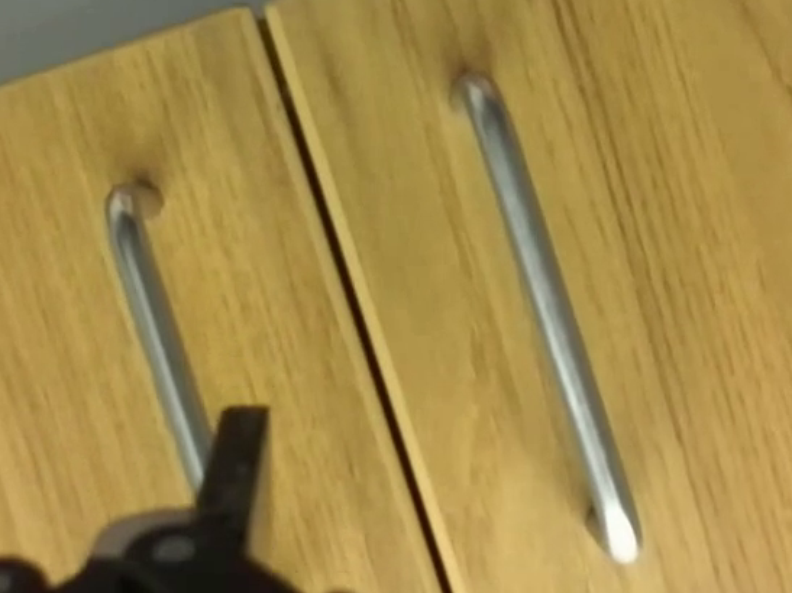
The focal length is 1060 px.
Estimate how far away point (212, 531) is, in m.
0.120
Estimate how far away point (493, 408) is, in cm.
25.2
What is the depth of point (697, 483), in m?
0.249
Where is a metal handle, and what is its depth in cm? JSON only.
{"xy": [614, 514], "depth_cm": 22.6}
